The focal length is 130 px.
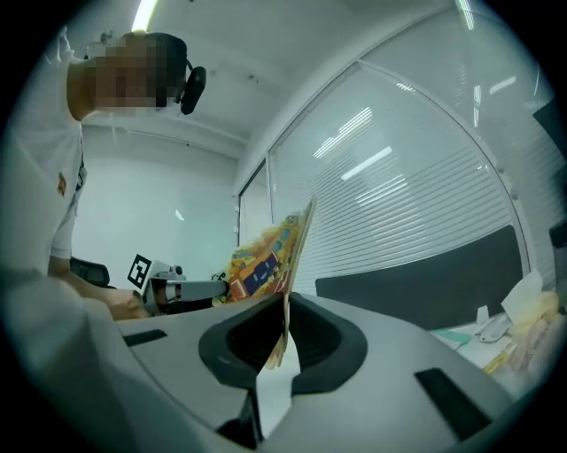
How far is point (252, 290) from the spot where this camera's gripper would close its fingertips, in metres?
0.104

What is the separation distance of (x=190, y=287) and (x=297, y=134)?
1.294 meters

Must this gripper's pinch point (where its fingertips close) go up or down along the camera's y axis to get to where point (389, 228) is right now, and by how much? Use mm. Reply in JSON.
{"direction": "up", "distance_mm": 45}

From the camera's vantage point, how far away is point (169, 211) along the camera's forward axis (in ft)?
4.830

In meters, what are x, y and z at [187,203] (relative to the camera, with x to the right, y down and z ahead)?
(-1.401, -0.337, 1.643)

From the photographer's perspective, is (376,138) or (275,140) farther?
(275,140)

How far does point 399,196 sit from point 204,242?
6.392ft

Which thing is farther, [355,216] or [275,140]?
[275,140]

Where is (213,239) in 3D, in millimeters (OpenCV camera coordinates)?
(-983, 172, 1677)

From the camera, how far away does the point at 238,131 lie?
2.130 metres

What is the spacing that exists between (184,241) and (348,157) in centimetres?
191.9

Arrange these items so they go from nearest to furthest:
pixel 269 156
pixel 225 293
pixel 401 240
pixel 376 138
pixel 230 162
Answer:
pixel 225 293, pixel 401 240, pixel 376 138, pixel 269 156, pixel 230 162

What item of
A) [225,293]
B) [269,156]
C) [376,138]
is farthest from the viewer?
[269,156]

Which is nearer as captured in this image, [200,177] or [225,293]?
[225,293]

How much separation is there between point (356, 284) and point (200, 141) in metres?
3.008

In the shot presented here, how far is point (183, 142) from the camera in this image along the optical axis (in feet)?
6.087

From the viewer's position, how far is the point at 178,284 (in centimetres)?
17.2

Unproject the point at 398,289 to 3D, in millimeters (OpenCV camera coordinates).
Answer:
(380, 214, 349)

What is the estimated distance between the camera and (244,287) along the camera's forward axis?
0.197 meters

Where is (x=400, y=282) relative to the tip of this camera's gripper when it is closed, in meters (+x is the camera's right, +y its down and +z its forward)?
(0.391, 0.136, 0.244)

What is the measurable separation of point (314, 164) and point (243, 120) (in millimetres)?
2086

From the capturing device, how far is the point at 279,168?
3.897 feet

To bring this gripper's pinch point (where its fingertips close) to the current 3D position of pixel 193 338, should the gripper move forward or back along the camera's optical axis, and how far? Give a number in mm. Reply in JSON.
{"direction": "back", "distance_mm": 63}

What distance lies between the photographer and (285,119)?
1208mm

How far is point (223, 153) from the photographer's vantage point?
2226mm

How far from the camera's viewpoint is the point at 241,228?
76.05 inches

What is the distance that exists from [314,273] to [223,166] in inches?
93.83
